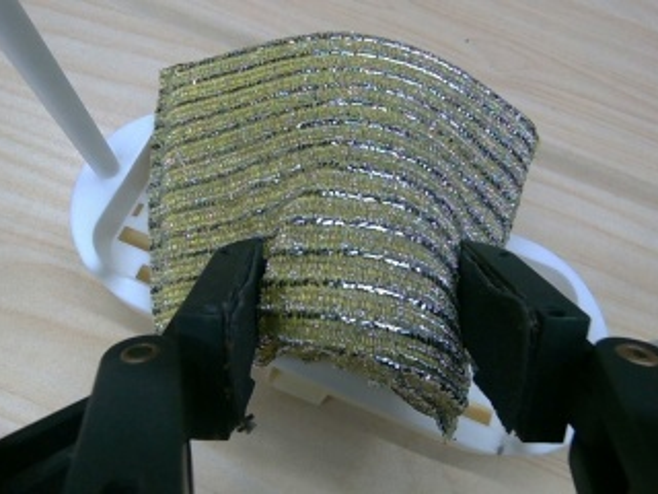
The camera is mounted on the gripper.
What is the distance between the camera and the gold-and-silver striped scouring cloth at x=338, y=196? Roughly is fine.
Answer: 9 cm or so.
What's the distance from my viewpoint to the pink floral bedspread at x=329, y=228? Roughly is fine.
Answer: I don't see the pink floral bedspread anywhere in the frame.
